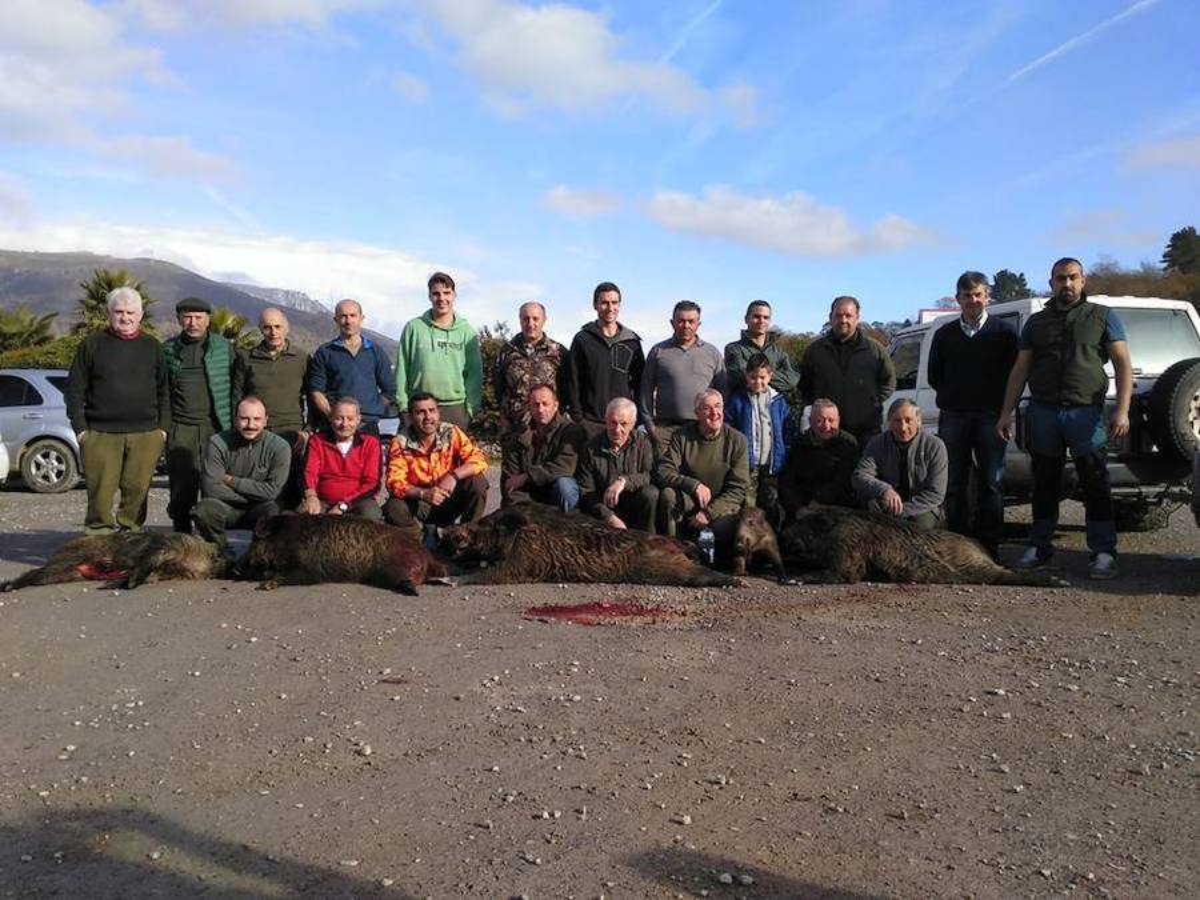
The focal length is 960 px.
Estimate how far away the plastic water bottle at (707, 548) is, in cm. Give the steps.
Edges: (709, 527), (709, 565)
True size ~ 30.6 cm
Size in pixels = 565 - 527 = 38 px
Depth = focal length * true size / size in pixels = 960 * 30.6 / 38 = 773.1 cm
